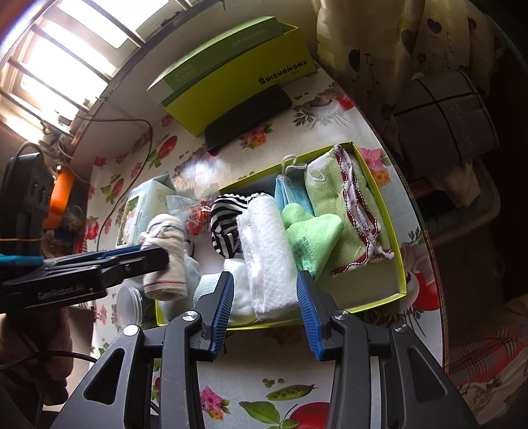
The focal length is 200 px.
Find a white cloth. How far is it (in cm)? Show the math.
Pixel: (270, 262)
Edge pixels: (257, 197), (280, 318)
Apparent size = sqrt((280 - 257)^2 + (318 - 197)^2) = 123 px
Physical size: about 10.7 cm
Distance = focal length * physical size / apparent size = 200 * 10.7 / 123 = 17.4 cm
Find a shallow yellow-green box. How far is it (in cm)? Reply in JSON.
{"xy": [283, 58], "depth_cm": 25.8}
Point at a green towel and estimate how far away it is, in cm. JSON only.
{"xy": [312, 237], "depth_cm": 15.5}
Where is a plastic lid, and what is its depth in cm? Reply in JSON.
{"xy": [129, 307], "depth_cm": 22.2}
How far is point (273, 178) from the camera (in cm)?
22.1
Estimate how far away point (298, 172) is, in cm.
20.6
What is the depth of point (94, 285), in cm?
8.3
